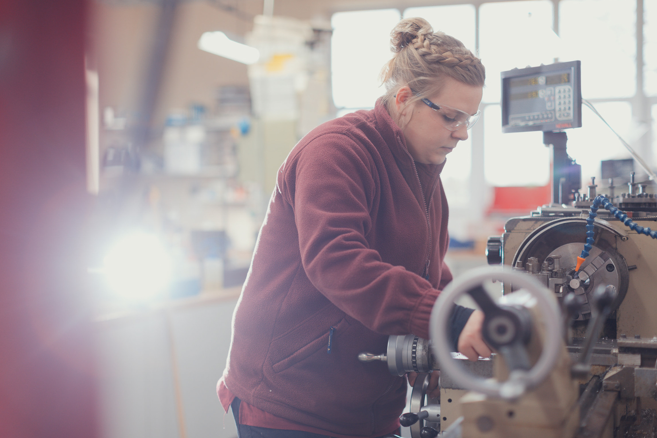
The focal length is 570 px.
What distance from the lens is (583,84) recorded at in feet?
4.42

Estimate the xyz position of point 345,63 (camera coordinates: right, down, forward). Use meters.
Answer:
(0.21, -1.93, 7.12)

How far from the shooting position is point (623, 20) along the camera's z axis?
615 cm

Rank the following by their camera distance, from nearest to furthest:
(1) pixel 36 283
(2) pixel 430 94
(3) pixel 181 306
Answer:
(2) pixel 430 94
(1) pixel 36 283
(3) pixel 181 306

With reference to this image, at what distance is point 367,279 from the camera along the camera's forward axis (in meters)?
0.84

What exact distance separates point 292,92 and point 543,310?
13.2 ft

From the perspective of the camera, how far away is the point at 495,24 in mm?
6640

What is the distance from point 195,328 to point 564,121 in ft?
7.39

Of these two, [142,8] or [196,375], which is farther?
[142,8]

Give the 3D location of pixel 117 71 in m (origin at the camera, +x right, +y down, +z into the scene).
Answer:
(-2.79, -1.94, 7.60)

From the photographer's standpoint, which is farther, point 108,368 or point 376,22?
point 376,22

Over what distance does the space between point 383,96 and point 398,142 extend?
121mm

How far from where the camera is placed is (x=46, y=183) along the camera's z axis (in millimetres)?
1679

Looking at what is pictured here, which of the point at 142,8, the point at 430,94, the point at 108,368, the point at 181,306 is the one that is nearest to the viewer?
the point at 430,94

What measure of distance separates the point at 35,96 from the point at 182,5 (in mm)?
6484

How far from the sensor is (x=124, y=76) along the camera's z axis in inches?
297

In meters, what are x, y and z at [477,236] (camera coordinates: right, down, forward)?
(1.57, 0.19, 5.98)

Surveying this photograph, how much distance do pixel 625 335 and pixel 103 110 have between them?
6.34 metres

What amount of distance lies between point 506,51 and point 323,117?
8.87 ft

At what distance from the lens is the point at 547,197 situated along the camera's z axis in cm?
573

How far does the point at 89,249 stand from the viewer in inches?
71.7

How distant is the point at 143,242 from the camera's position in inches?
118

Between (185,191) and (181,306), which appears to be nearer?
(181,306)
